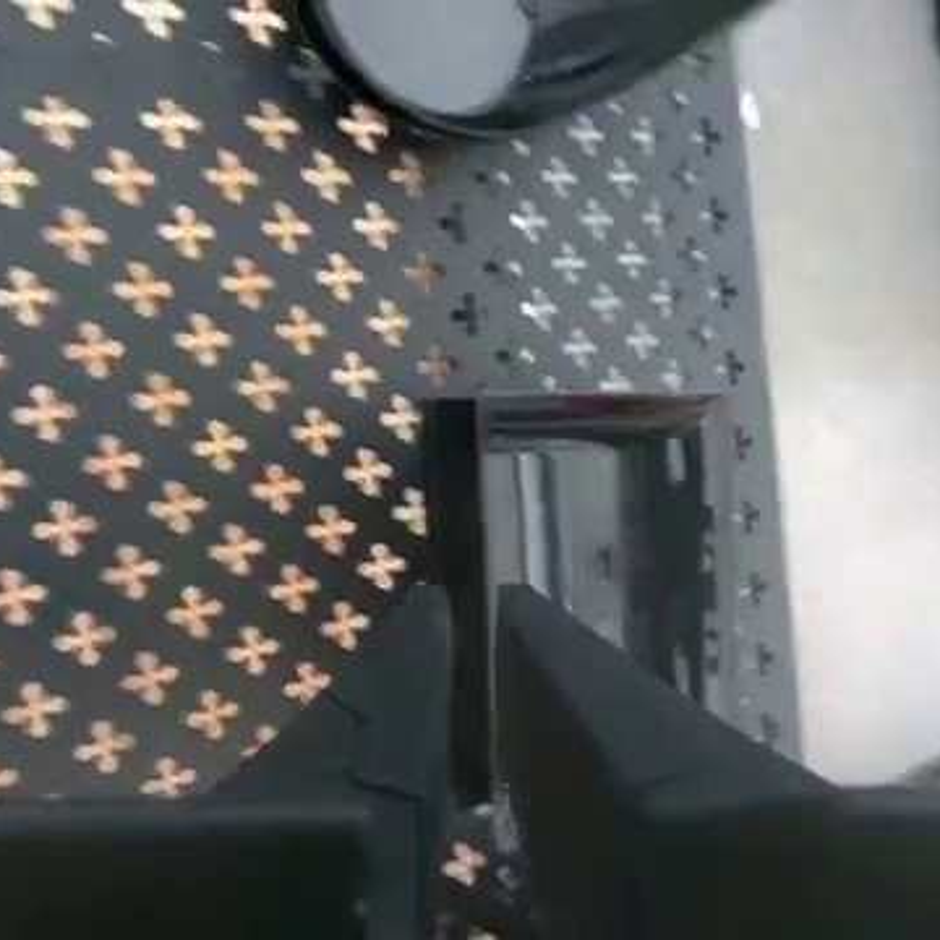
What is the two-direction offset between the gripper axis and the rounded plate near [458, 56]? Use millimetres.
left: 1, up: 72
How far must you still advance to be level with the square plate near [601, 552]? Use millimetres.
50
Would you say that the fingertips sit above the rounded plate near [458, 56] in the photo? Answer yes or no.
no
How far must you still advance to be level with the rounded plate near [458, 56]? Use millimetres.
61
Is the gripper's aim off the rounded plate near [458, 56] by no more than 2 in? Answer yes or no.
no
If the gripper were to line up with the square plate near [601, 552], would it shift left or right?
right
